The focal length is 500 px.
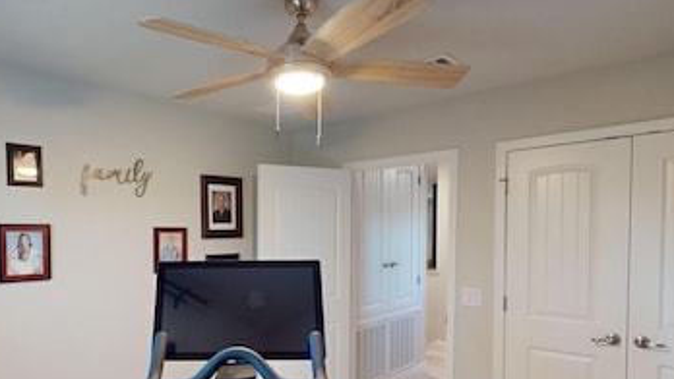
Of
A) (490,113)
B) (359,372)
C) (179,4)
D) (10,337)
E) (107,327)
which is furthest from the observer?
(359,372)

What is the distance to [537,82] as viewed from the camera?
3.30 meters

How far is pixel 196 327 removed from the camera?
1281 millimetres

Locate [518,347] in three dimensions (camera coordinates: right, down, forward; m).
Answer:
(1.09, 0.99, 3.23)

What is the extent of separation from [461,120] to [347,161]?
95 centimetres

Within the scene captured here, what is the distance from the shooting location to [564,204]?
3.16 m

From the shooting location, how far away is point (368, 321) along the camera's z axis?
4651 millimetres

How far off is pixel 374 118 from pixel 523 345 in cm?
189

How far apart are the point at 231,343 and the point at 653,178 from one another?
2528mm

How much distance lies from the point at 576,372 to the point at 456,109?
5.82 ft

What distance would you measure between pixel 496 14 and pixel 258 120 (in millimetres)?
2194

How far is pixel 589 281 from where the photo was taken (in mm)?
3046

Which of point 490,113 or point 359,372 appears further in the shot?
point 359,372

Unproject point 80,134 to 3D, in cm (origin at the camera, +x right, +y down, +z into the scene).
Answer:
(-155, -33, 286)

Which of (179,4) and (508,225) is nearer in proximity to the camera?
(179,4)

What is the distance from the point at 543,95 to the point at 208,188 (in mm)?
2235

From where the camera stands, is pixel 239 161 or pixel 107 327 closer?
pixel 107 327

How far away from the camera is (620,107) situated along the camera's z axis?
3.05 meters

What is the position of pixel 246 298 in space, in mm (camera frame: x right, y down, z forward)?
(-250, 300, 1314)

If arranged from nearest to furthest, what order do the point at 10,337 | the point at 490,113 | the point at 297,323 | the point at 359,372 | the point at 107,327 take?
the point at 297,323, the point at 10,337, the point at 107,327, the point at 490,113, the point at 359,372

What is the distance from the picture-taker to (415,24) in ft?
7.65

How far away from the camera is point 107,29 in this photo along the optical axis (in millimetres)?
2194

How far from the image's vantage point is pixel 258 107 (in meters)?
3.65
